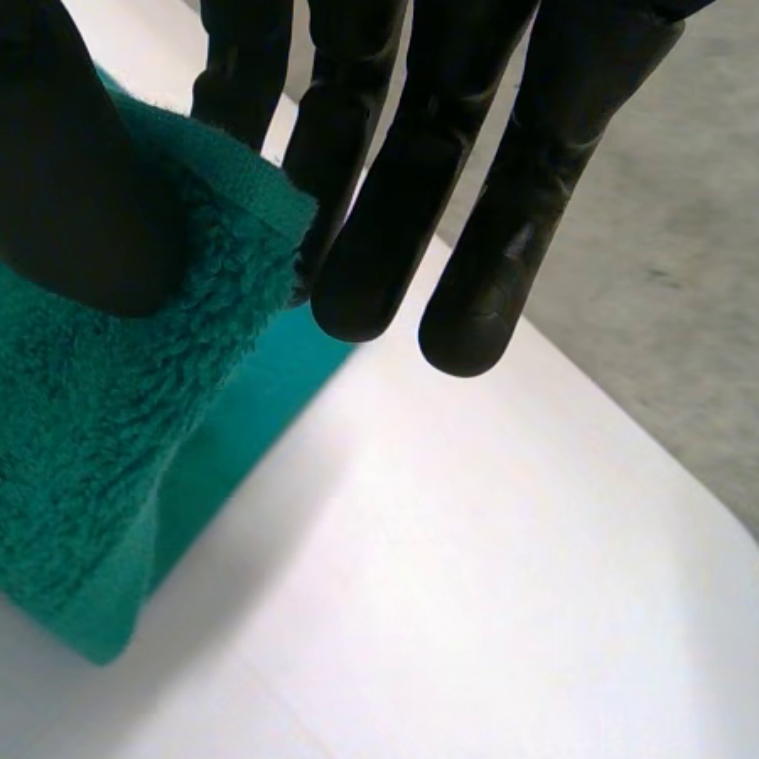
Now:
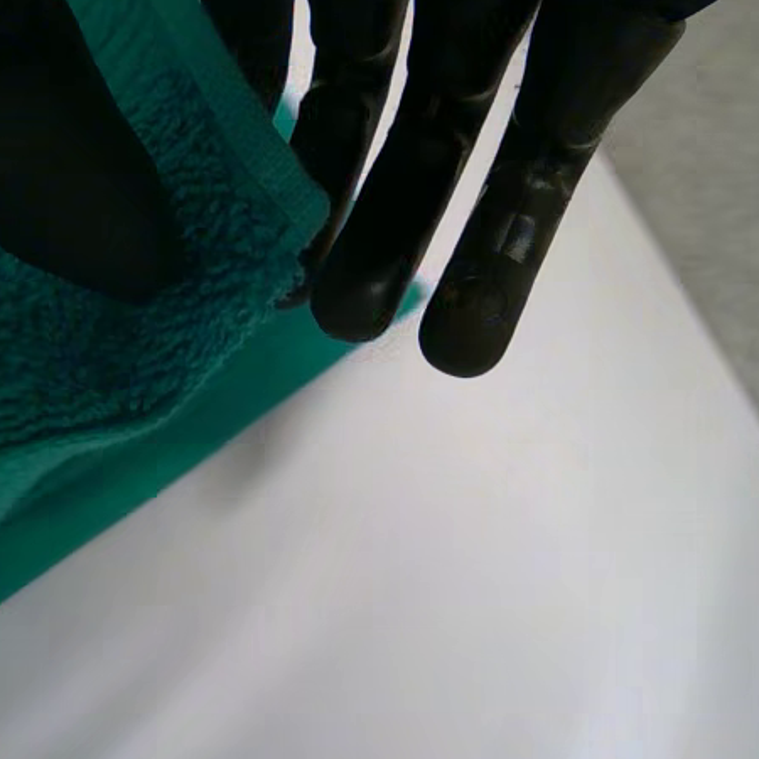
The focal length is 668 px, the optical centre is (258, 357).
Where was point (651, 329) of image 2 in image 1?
[555, 397]
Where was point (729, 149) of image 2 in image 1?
[564, 239]
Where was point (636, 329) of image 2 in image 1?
[543, 399]
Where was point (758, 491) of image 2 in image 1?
[691, 516]
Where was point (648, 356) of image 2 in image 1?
[560, 420]
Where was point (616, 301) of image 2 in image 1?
[518, 379]
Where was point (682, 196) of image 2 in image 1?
[542, 283]
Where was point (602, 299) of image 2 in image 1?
[507, 380]
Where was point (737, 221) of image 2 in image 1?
[591, 293]
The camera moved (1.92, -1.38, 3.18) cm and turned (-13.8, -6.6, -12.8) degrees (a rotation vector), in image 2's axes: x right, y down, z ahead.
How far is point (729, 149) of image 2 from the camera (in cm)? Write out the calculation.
Same point in image 1: (564, 239)
Lens distortion: small
Without the rotation = (564, 239) rotated by (13.8, 6.6, 12.8) degrees = (728, 142)
Parallax in y = 142 - 149 = -7 px, too small to triangulate
Estimated depth ≈ 50.7 cm
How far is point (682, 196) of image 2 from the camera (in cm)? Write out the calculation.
Same point in image 1: (542, 283)
Lens distortion: small
Without the rotation = (542, 283) rotated by (13.8, 6.6, 12.8) degrees = (684, 187)
Parallax in y = 187 - 196 = -9 px, too small to triangulate
Estimated depth ≈ 53.6 cm
